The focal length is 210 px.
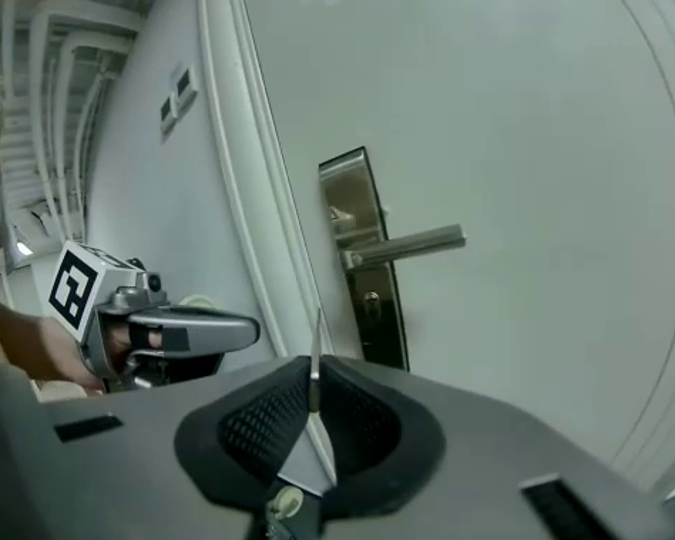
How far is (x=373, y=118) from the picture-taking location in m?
0.232

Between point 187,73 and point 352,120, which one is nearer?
point 352,120

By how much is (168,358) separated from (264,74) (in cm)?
42.3

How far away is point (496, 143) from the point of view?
0.608ft

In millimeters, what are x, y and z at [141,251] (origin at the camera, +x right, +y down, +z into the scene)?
(-846, -65, 715)

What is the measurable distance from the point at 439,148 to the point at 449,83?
0.080 metres

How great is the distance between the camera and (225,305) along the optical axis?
48.4 cm

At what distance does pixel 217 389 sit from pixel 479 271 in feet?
0.893

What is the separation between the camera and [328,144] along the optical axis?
0.267m

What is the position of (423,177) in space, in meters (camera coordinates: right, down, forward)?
(0.103, -0.106, 0.232)

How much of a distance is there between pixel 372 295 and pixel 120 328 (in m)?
0.279

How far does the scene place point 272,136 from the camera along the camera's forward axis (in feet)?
0.970

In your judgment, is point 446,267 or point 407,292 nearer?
point 446,267

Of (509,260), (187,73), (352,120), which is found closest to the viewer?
(509,260)

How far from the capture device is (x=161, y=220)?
544mm

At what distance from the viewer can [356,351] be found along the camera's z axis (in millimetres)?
348

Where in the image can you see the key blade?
(315, 365)

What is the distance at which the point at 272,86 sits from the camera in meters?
0.269
